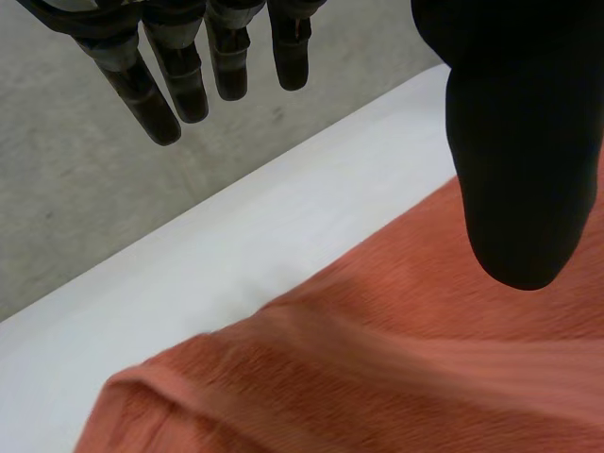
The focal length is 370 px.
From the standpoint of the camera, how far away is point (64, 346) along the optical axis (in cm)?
40.8

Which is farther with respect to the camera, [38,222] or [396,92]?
[396,92]

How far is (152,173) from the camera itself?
0.614 meters

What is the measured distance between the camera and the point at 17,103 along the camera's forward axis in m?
0.501

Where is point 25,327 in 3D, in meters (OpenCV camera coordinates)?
(-0.365, 0.130, 0.484)

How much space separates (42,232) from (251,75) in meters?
0.431

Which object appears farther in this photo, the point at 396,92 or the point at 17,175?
the point at 396,92

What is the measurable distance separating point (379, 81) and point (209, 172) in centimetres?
44.7

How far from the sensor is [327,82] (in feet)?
2.507

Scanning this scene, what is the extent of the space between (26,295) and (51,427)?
325mm

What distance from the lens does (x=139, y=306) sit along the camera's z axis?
42.7cm

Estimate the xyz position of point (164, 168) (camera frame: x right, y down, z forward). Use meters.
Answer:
(-0.233, -0.103, 0.623)

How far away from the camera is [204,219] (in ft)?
1.879

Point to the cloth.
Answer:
(377, 359)

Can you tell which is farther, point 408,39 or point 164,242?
point 408,39

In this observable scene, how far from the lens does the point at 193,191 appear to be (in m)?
0.659

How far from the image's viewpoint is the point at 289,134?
74.2cm

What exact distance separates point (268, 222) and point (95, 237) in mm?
306
